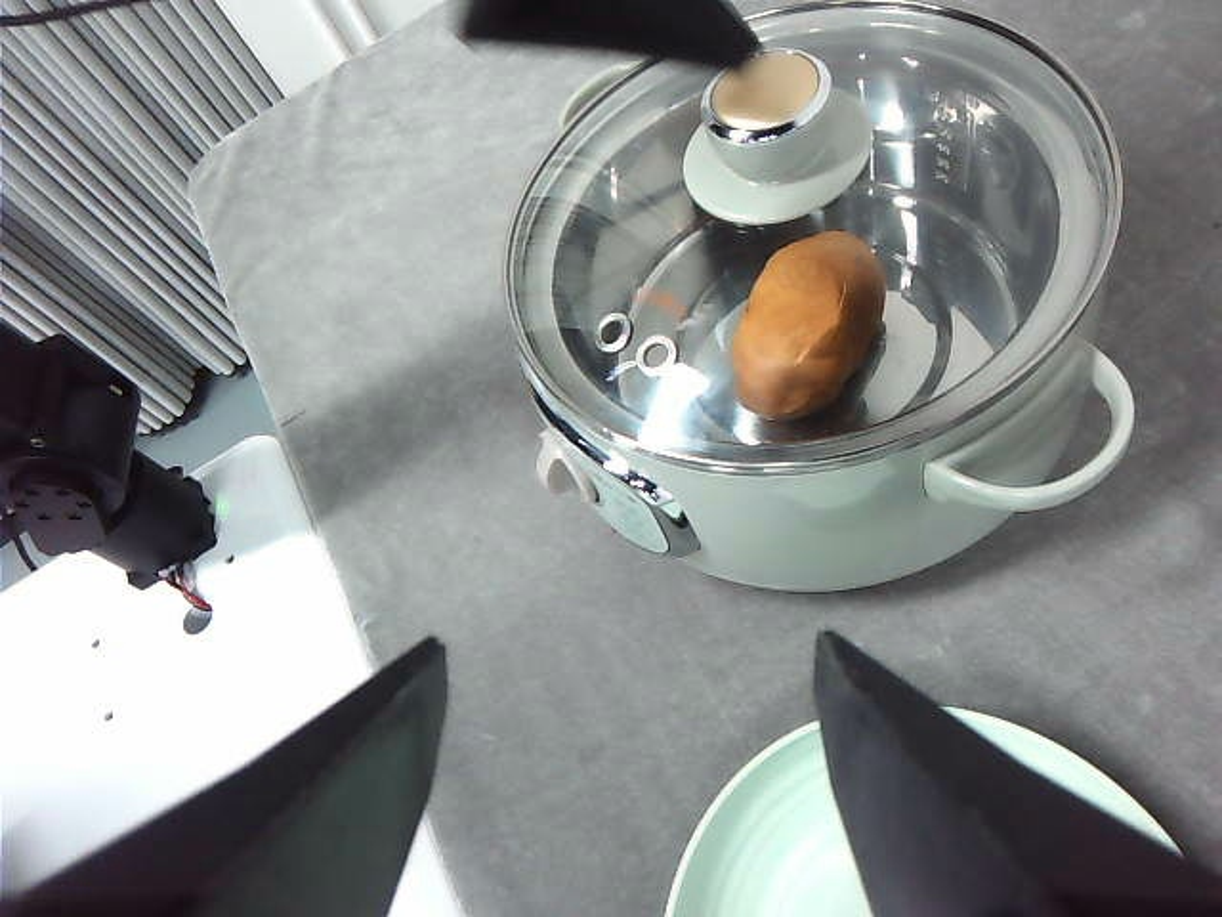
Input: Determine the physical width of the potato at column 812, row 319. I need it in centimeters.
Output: 6
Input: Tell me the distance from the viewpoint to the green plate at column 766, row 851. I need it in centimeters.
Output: 36
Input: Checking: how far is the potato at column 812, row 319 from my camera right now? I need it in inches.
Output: 14
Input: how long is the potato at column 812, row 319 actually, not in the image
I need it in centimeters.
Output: 9
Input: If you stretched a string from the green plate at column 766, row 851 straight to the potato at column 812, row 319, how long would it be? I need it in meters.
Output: 0.22
